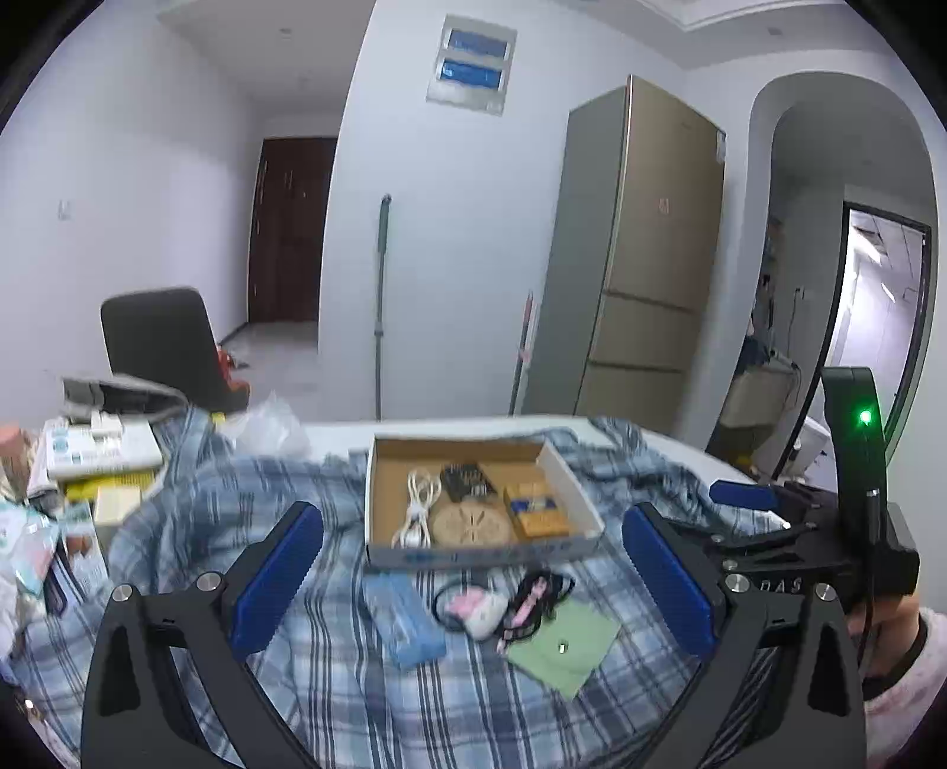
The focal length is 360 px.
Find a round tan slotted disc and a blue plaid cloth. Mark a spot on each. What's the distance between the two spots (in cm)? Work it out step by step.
Round tan slotted disc: at (461, 524), depth ≈ 36.0 cm
Blue plaid cloth: at (468, 708), depth ≈ 19.0 cm
Gap across the image ≈ 9.3 cm
Depth gap = 36.0 − 19.0 = 17.0 cm
Total distance = √(gap across the image² + depth gap²) = √(9.3² + 17.0²) = 19.4 cm
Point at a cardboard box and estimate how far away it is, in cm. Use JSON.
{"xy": [508, 463], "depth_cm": 50.0}
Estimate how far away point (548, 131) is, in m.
1.232
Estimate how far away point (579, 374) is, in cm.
126.1
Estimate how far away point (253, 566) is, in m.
0.069
